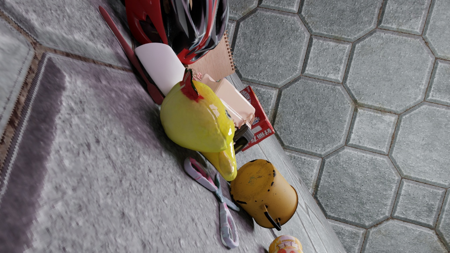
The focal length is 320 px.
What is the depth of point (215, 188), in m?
0.493
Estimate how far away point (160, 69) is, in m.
0.518
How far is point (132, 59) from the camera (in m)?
0.504
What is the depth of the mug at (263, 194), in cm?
60.0
